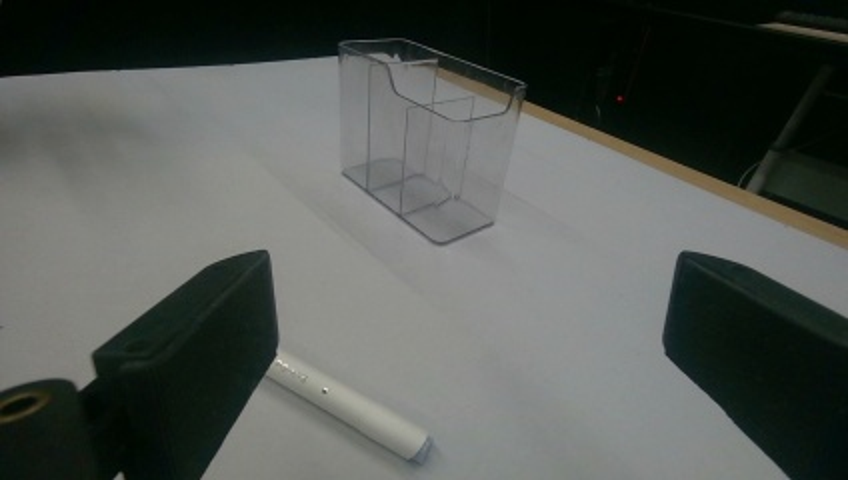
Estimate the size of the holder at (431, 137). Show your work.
True span ≈ 12.3 cm
Opposite edges: (398, 217), (436, 51)
Apparent span = √((436 − 398)² + (217 − 51)²) = 170 px
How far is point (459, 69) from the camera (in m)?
0.302
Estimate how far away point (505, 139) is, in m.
0.272
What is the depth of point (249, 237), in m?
0.277
